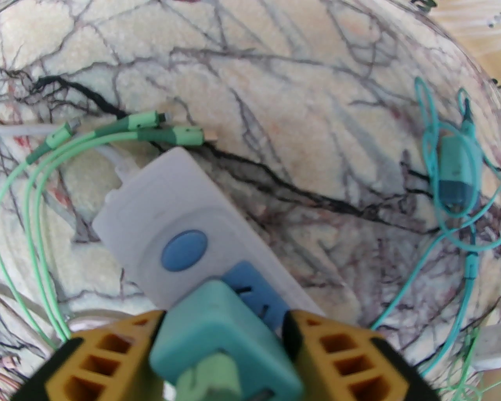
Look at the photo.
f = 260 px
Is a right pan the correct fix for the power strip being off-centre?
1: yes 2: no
2: no
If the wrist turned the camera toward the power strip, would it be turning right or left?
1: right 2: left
2: left
